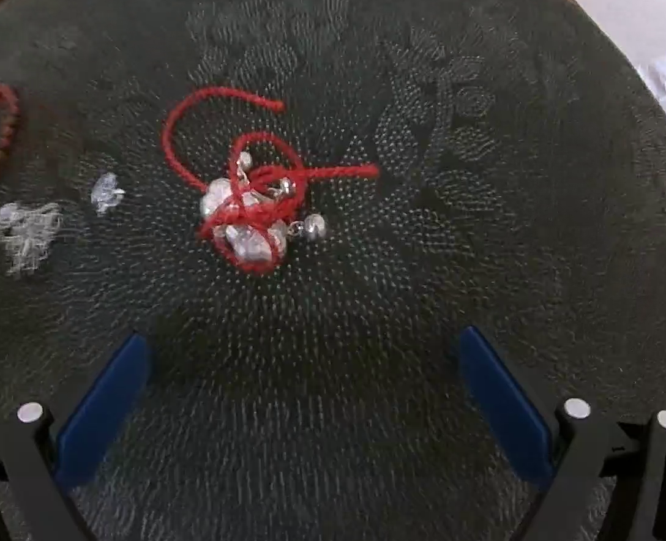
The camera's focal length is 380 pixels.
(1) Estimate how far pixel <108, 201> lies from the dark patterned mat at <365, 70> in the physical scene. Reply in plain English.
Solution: Taking depth into account, the dark patterned mat at <365, 70> and pixel <108, 201> are 12 cm apart.
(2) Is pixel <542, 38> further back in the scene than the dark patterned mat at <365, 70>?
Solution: Yes
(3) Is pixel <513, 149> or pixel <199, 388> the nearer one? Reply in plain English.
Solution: Of the two, pixel <513, 149> and pixel <199, 388>, the one nearest the camera is pixel <199, 388>.
